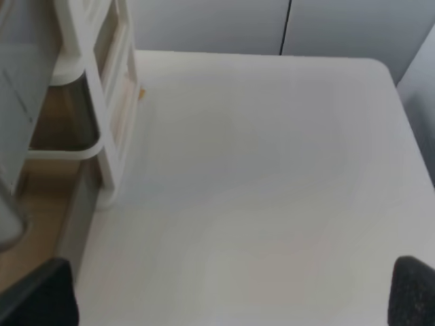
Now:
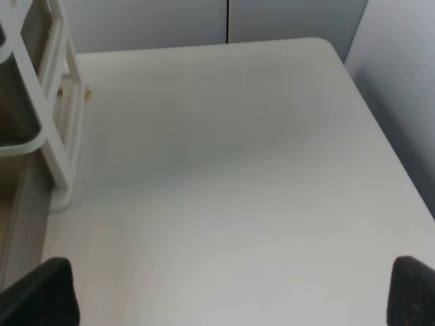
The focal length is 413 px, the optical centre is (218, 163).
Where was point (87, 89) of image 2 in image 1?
[141, 89]
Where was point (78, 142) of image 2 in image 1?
[128, 142]
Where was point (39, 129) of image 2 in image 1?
[98, 137]
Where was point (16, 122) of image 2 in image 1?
[79, 131]
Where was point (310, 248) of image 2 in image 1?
[338, 283]
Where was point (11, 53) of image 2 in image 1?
[84, 71]
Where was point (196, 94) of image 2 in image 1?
[244, 107]
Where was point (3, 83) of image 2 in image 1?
[73, 97]
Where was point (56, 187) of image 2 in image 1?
[103, 187]
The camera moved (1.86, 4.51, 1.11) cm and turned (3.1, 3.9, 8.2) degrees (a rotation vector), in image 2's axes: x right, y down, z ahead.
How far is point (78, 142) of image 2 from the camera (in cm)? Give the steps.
Same point in image 1: (128, 142)
Lens distortion: small
Corrected for the turn = (128, 142) rotated by (-3.1, -3.9, -8.2) degrees = (98, 179)
Parallax in y = 179 - 142 = 37 px
Pixels from centre = 179 - 163 = 16 px
Depth = (focal length × move down - pixels from centre × move ahead) / parallax = (413 × 4.51 - 16 × 1.11) / 37 = (1862.63 - 17.76) / 37 = 1844.87 / 37 = 49.9 cm
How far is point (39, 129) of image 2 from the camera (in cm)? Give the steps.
Same point in image 1: (98, 137)
Lens distortion: small
Corrected for the turn = (98, 137) rotated by (-3.1, -3.9, -8.2) degrees = (66, 179)
Parallax in y = 179 - 129 = 50 px
Pixels from centre = 179 - 163 = 16 px
Depth = (focal length × move down - pixels from centre × move ahead) / parallax = (413 × 4.51 - 16 × 1.11) / 50 = (1862.63 - 17.76) / 50 = 1844.87 / 50 = 36.9 cm
